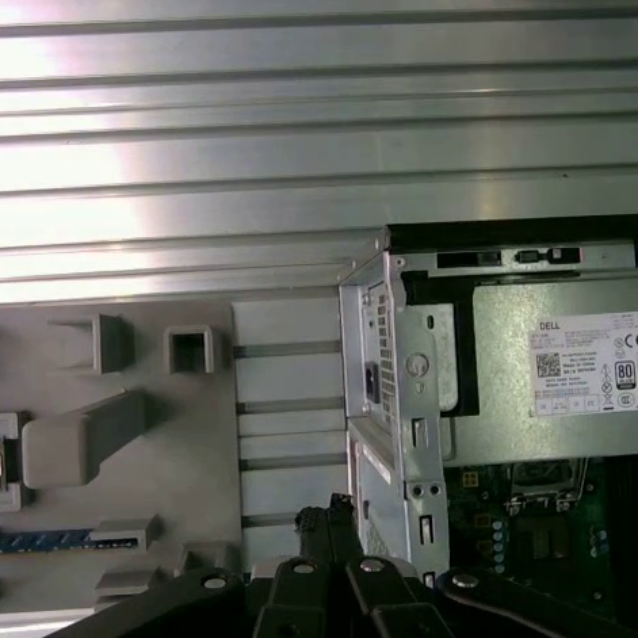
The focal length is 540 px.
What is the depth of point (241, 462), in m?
0.38
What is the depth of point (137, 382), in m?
0.37
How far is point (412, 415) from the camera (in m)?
0.21
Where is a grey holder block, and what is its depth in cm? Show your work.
Position in the image: (65, 447)
Edge pixels: (75, 410), (95, 476)
Size in pixels = sqrt((95 - 75)**2 + (476 - 410)**2) = 69 px
Physical size ~ 3.1 cm
Distance from the camera = focal length * physical size / size in pixels = 540 * 3.1 / 69 = 24.3 cm
